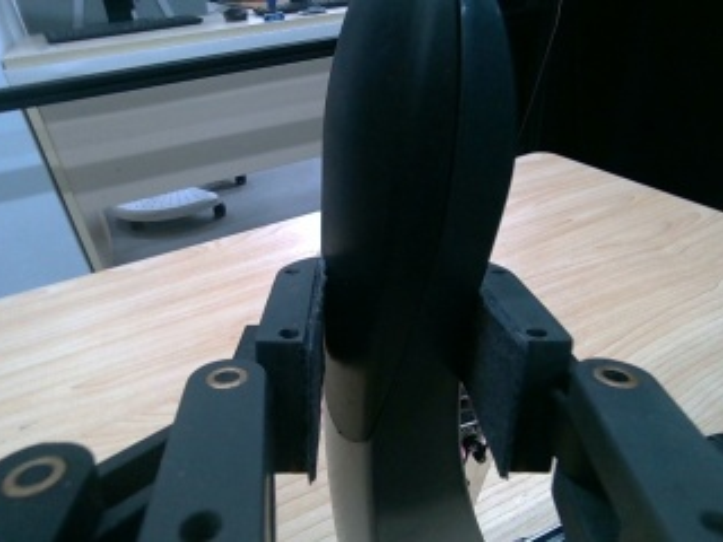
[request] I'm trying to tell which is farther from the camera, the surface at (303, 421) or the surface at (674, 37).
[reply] the surface at (674, 37)
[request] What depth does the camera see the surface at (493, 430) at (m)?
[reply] 0.084 m
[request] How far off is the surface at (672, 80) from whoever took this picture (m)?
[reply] 1.233 m
